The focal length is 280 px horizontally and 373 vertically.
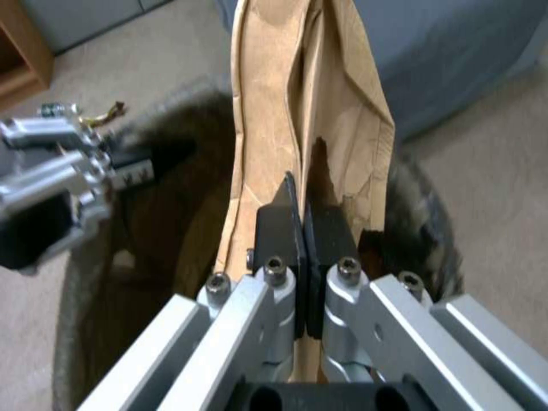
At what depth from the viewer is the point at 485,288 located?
56.5 centimetres

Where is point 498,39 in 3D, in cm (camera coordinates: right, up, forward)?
(47.7, 26.8, 59.8)

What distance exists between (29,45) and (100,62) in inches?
11.37

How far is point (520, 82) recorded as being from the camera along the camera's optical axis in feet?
2.624

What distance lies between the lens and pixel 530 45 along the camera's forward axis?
66.5 centimetres

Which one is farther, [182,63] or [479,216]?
[182,63]

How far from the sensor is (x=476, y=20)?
21.89 inches

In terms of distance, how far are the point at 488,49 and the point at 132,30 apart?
68.57 inches

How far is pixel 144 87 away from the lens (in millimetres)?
1275

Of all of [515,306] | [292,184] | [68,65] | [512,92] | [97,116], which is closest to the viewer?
[292,184]

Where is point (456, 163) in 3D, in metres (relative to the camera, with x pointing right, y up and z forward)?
(0.467, 0.082, 0.722)

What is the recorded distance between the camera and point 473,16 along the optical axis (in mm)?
552

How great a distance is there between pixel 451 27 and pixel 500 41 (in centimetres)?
15.2

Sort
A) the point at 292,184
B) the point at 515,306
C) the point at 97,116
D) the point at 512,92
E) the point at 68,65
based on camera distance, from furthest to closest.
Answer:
the point at 68,65 → the point at 97,116 → the point at 512,92 → the point at 515,306 → the point at 292,184

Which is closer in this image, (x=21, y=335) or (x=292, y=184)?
(x=292, y=184)

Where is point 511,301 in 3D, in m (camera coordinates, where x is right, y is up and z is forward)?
(0.459, -0.139, 0.545)

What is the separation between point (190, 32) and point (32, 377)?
125.6 centimetres

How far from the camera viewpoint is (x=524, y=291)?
54.7cm

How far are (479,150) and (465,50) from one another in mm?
244

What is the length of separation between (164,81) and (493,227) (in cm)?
125.8

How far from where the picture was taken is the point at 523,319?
1.723ft

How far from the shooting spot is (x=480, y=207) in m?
0.651

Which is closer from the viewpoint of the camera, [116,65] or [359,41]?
[359,41]
